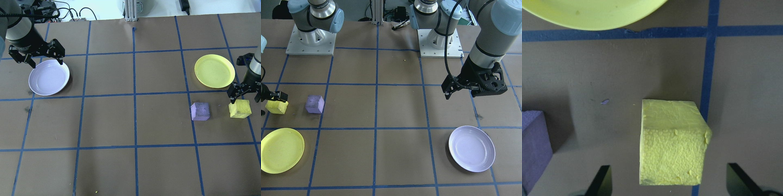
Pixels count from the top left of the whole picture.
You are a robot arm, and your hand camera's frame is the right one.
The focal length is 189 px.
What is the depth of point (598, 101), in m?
0.204
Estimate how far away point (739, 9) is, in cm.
17.7
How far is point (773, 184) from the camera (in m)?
0.274
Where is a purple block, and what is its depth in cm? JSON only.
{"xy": [533, 150], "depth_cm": 18.5}
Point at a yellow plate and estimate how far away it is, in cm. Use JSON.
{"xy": [595, 11], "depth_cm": 16.2}
